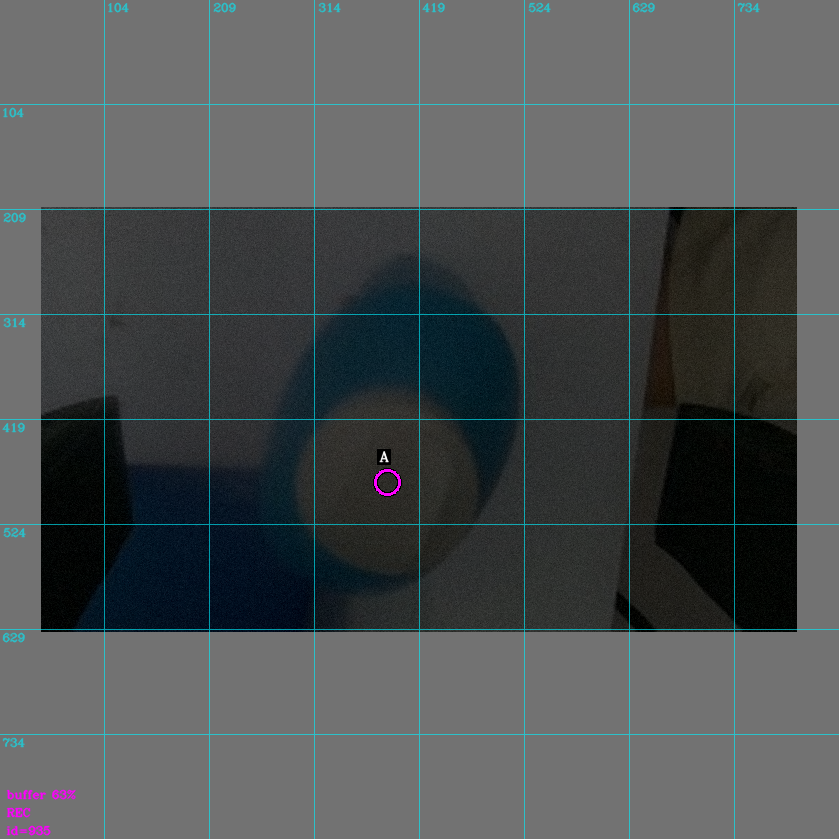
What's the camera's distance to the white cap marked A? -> 11 cm.
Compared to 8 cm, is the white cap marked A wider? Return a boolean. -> False
